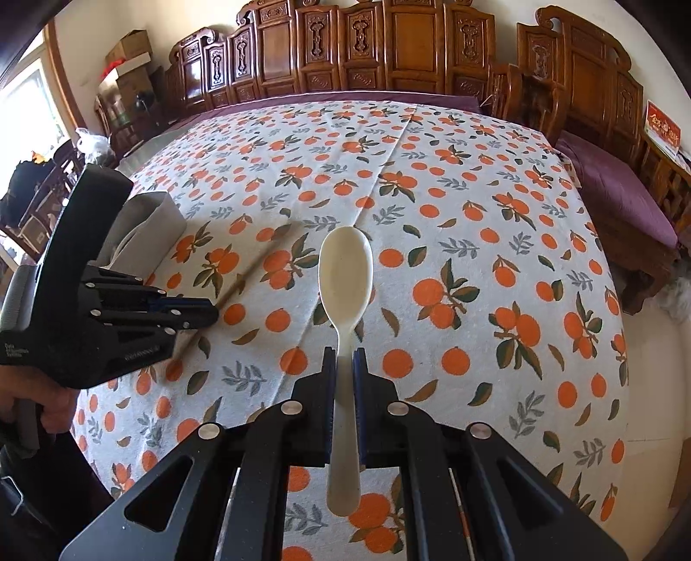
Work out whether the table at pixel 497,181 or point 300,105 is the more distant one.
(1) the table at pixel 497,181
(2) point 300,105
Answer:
2
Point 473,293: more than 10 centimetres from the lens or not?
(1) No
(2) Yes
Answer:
2
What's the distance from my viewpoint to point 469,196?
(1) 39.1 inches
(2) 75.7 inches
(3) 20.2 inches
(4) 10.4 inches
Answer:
4
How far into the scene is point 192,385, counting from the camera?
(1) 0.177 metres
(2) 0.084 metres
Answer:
1
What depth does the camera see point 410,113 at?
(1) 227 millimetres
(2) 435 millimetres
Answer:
2
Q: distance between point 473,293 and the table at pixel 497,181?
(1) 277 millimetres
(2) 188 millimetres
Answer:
2
